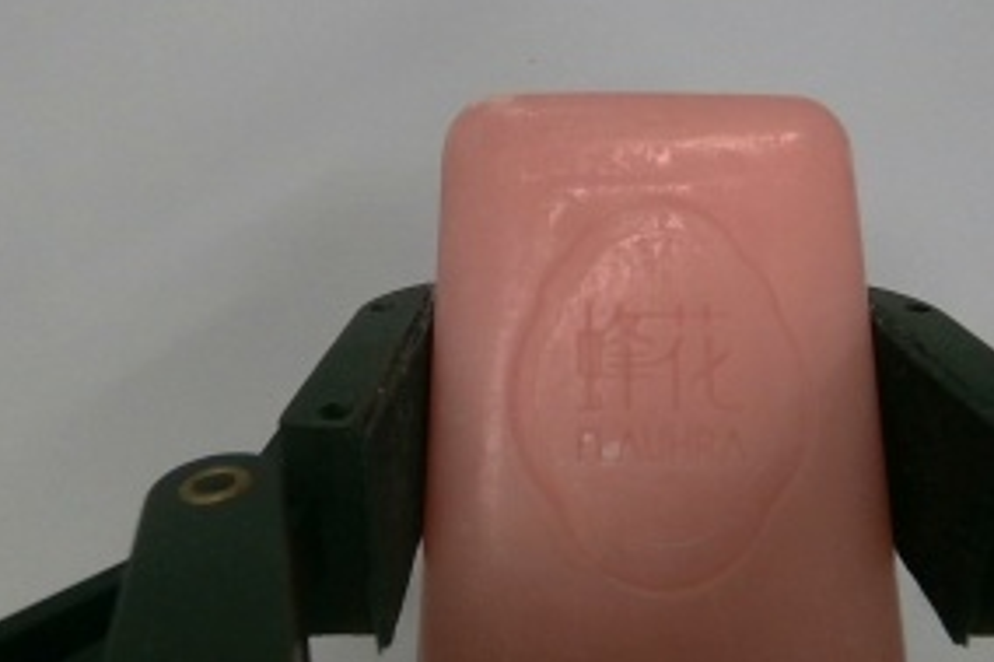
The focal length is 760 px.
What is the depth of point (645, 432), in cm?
7.9
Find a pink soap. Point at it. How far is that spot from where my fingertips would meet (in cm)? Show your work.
Where the fingertips would meet: at (625, 348), depth ≈ 11.4 cm
Pink soap: at (659, 576), depth ≈ 7.6 cm
Ahead = object depth - fingertip depth = 7.6 - 11.4 = -3.8 cm
Right of the fingertips ≈ 0.0 cm
Down from the fingertips ≈ 2.1 cm
Straight-line distance = sqrt(ahead^2 + right^2 + down^2) = sqrt((-3.8)^2 + 0.0^2 + 2.1^2) = 4.3 cm
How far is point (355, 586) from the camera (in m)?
0.071
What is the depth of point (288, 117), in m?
0.184
